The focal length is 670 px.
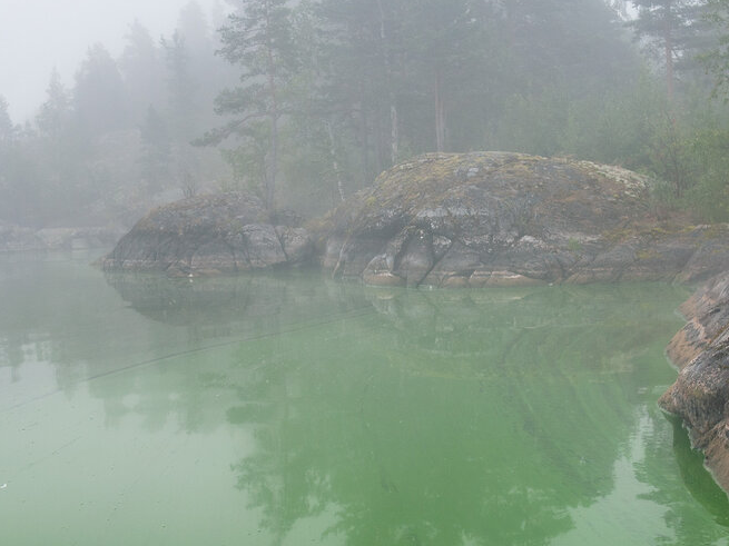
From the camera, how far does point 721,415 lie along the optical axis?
5195mm

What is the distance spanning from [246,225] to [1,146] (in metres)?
45.1

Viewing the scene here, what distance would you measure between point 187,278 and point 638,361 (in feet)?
55.0

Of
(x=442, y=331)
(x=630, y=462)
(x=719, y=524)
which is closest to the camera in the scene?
(x=719, y=524)

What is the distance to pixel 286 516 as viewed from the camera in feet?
16.4

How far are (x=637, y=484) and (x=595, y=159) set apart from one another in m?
18.5

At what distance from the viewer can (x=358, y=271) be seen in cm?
1956

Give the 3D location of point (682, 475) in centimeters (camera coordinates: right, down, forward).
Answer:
(249, 158, 514)

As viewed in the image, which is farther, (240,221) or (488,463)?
(240,221)

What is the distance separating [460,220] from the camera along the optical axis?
17.6 meters

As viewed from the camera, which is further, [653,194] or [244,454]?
[653,194]

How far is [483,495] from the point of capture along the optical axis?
16.7 ft

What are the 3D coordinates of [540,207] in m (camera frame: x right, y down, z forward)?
(4.72, -1.77, 17.61)

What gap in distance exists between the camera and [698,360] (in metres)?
5.93

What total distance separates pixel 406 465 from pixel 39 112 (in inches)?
2782

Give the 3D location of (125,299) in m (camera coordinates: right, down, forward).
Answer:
(-6.14, 0.67, 17.62)

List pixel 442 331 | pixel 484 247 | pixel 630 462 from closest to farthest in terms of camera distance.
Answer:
1. pixel 630 462
2. pixel 442 331
3. pixel 484 247

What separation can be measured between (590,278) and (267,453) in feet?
37.5

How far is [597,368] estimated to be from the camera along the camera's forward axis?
8273mm

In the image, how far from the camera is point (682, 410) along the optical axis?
5.91 metres

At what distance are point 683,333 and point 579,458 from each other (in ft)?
12.6

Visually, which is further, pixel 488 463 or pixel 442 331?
pixel 442 331

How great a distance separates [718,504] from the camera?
458 cm
